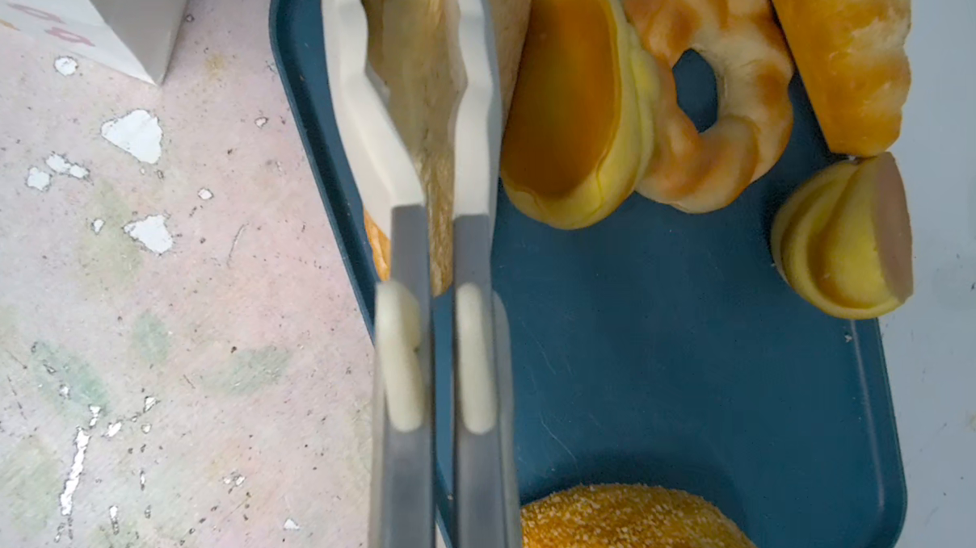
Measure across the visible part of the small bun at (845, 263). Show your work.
Physical span ≈ 6.7 cm
Endpoints: (828, 167), (855, 318)
Span in pixels = √((855 - 828)² + (318 - 167)²) = 153 px
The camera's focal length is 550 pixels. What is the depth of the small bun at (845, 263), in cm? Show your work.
Depth = focal length · physical span / span in pixels = 550 · 6.7 / 153 = 24.1 cm
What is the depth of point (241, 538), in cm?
23.6
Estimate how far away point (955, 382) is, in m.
0.349
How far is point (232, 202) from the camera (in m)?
0.223
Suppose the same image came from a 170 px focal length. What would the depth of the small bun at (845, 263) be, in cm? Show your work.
Depth = focal length · physical span / span in pixels = 170 · 6.7 / 153 = 7.4 cm
